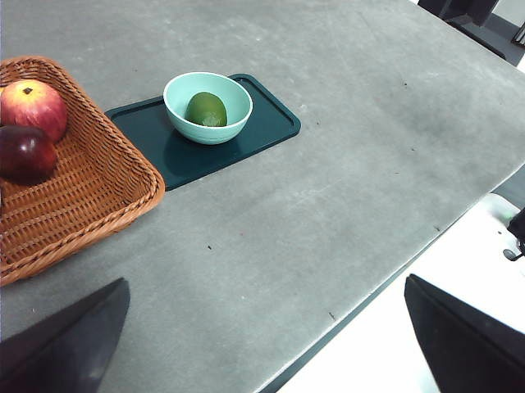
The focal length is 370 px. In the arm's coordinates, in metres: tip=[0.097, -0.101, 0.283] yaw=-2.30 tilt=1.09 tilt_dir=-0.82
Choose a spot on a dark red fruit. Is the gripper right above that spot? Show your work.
Dark red fruit: pixel (26, 152)
Going straight down, the gripper lands: below the image
Offset right in the image ~ -0.224 m
Offset up in the image ~ 0.234 m
Image right, in the arm's axes = (cos(yaw), sin(yaw)) = (cos(-2.30), sin(-2.30)) = (-0.666, -0.746)
Image up, in the arm's axes = (-sin(yaw), cos(yaw)) = (0.746, -0.666)
Move = offset right * image right + offset up * image up = -0.224 * (-0.666, -0.746) + 0.234 * (0.746, -0.666) = (0.324, 0.011) m
Goal = tip + move = (0.097, -0.101) + (0.324, 0.011) = (0.421, -0.090) m
Distance to move = sqrt(0.324**2 + 0.011**2) = 0.324 m
Lined up (within 0.02 m)? 0.324 >= 0.02, so no
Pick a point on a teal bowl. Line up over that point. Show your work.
Teal bowl: pixel (235, 117)
Going straight down, the gripper lands: below the image
Offset right in the image ~ -0.011 m
Offset up in the image ~ 0.386 m
Image right, in the arm's axes = (cos(yaw), sin(yaw)) = (cos(-2.30), sin(-2.30)) = (-0.666, -0.746)
Image up, in the arm's axes = (-sin(yaw), cos(yaw)) = (0.746, -0.666)
Move = offset right * image right + offset up * image up = -0.011 * (-0.666, -0.746) + 0.386 * (0.746, -0.666) = (0.295, -0.249) m
Goal = tip + move = (0.097, -0.101) + (0.295, -0.249) = (0.392, -0.350) m
Distance to move = sqrt(0.295**2 + (-0.249)**2) = 0.386 m
Lined up before the move (within 0.02 m)? 0.386 >= 0.02, so no
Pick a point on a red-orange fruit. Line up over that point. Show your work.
Red-orange fruit: pixel (33, 109)
Going straight down, the gripper lands: below the image
Offset right in the image ~ -0.236 m
Offset up in the image ~ 0.291 m
Image right, in the arm's axes = (cos(yaw), sin(yaw)) = (cos(-2.30), sin(-2.30)) = (-0.666, -0.746)
Image up, in the arm's axes = (-sin(yaw), cos(yaw)) = (0.746, -0.666)
Move = offset right * image right + offset up * image up = -0.236 * (-0.666, -0.746) + 0.291 * (0.746, -0.666) = (0.374, -0.018) m
Goal = tip + move = (0.097, -0.101) + (0.374, -0.018) = (0.471, -0.119) m
Distance to move = sqrt(0.374**2 + (-0.018)**2) = 0.374 m
Lined up before the move (within 0.02 m)? 0.374 >= 0.02, so no
